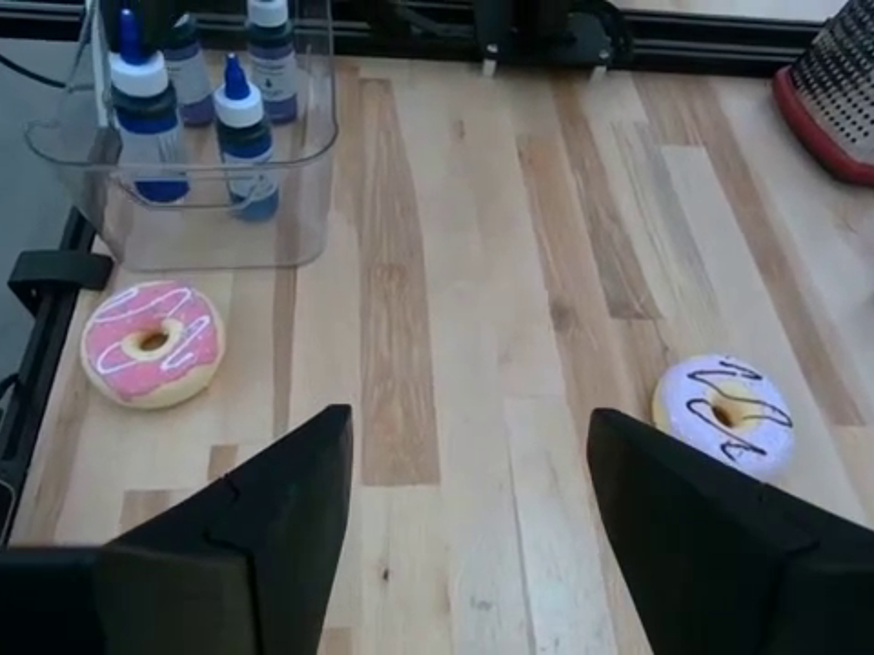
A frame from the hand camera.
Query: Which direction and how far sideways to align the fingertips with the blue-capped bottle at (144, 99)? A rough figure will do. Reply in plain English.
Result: Measured left/right from the fingertips, the blue-capped bottle at (144, 99) sits 170 millimetres to the left.
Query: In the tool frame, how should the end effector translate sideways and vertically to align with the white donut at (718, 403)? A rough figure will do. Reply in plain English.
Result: The in-plane displacement from the gripper axis to the white donut at (718, 403) amounts to 176 millimetres to the right and 113 millimetres down.
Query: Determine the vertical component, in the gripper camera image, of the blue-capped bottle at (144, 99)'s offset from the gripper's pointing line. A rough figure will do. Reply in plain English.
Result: In the wrist view, the vertical jog that puts the tool tip in line with the blue-capped bottle at (144, 99) is 63 millimetres up.
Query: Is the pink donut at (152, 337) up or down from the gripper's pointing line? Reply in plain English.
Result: In the tool frame, the vertical direction toward the pink donut at (152, 337) is down.
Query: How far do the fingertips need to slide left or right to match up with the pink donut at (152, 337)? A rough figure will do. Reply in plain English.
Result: The lateral shift required before the jaws line up with the pink donut at (152, 337) is 175 millimetres to the left.
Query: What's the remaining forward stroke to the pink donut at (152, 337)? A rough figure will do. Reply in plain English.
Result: Along the gripper's pointing direction, the pink donut at (152, 337) lies ahead of the fingertips by 243 millimetres.
